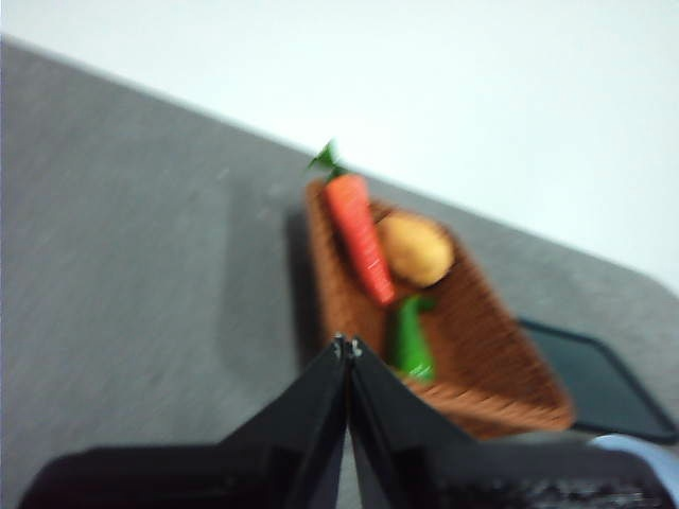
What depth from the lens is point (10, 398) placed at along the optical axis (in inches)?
10.03

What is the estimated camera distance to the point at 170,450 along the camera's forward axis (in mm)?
57

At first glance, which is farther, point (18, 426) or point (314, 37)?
point (314, 37)

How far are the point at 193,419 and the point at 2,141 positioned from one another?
0.353 meters

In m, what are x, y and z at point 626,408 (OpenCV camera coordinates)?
(0.305, 0.168, 0.529)

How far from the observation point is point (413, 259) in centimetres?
49.8

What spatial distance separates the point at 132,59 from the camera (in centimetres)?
67.2

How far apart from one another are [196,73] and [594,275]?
0.786 m

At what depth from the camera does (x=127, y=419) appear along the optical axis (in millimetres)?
273

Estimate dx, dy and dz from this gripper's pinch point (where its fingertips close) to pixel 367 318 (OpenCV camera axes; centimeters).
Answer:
(1.9, 3.1, 30.9)

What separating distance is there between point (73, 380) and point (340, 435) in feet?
0.747

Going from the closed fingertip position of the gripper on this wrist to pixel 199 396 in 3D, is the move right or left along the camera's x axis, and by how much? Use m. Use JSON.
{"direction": "left", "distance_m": 0.094}

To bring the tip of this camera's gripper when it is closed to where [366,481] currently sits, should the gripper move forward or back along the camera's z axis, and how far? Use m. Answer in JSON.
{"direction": "back", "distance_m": 0.034}

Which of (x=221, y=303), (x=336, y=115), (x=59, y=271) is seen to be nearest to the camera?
(x=59, y=271)

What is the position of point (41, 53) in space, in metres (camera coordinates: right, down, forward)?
(-0.424, -0.280, 0.669)

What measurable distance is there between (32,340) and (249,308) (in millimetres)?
157

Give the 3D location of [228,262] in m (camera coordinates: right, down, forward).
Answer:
(-0.110, 0.007, 0.447)

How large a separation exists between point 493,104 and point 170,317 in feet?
2.172

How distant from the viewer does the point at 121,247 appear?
1.306 ft

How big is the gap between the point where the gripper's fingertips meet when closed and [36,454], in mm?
199

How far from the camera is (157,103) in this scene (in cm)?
71.2

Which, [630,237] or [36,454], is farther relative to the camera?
[630,237]

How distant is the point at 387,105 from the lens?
782mm

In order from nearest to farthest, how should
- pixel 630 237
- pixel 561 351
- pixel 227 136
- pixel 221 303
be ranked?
pixel 221 303 < pixel 561 351 < pixel 227 136 < pixel 630 237

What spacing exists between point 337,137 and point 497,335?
0.477 meters

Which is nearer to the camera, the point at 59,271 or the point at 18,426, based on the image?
the point at 18,426

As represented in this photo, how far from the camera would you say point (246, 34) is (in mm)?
684
